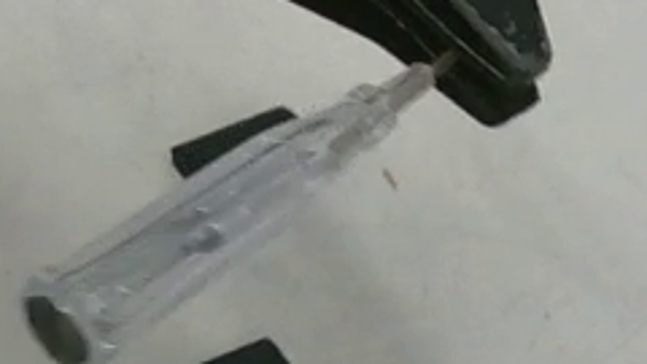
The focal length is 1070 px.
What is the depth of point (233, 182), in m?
0.138
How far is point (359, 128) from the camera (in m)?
0.157
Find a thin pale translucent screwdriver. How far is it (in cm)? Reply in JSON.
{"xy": [133, 276], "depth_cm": 12.4}
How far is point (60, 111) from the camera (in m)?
0.444
